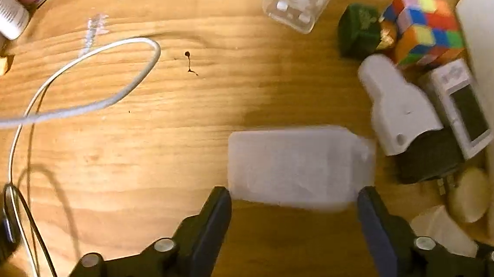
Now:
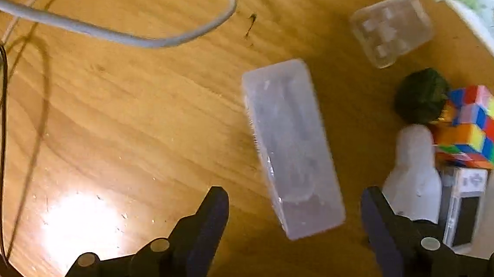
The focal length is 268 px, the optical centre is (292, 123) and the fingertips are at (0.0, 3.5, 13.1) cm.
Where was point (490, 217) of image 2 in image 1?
[492, 98]
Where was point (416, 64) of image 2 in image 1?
[339, 10]
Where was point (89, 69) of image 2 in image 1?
[86, 164]
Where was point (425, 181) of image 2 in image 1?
[407, 99]
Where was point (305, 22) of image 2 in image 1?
[229, 33]
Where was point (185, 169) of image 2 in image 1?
[198, 198]
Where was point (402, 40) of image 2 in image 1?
out of view
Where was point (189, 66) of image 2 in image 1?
[160, 118]
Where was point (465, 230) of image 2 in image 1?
[475, 119]
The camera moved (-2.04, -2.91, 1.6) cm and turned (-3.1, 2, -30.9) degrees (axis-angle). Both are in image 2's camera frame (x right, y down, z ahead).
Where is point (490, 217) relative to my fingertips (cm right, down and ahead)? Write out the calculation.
In image 1: (492, 98)
Lens distortion: too large to triangulate
Depth ≈ 21.3 cm
Right of the camera ≈ 20.9 cm
Down from the camera ≈ 9.9 cm
Offset = (right, down, depth) − fingertips = (20.9, 9.9, 21.3) − (0.0, 3.5, 13.1) = (20.9, 6.4, 8.2) cm
Between the fingers? no
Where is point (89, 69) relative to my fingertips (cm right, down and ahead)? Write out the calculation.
In image 1: (86, 164)
Lens distortion: too large to triangulate
Depth ≈ 14.7 cm
Right of the camera ≈ -14.4 cm
Down from the camera ≈ -3.8 cm
Offset = (right, down, depth) − fingertips = (-14.4, -3.8, 14.7) − (0.0, 3.5, 13.1) = (-14.4, -7.3, 1.6) cm
Between the fingers? no
